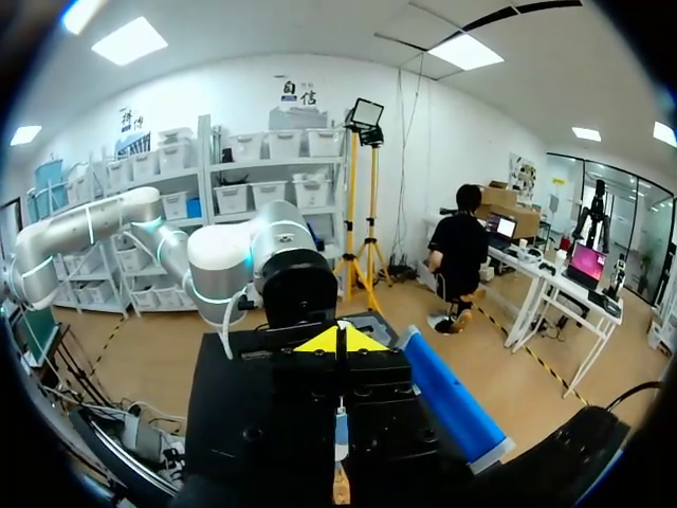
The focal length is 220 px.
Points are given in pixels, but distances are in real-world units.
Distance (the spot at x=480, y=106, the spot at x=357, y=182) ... 2.50 m
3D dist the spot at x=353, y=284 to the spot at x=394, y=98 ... 2.17 m
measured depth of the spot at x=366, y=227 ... 2.56 m
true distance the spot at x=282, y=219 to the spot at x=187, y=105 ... 2.40 m
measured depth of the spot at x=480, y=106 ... 2.47 m
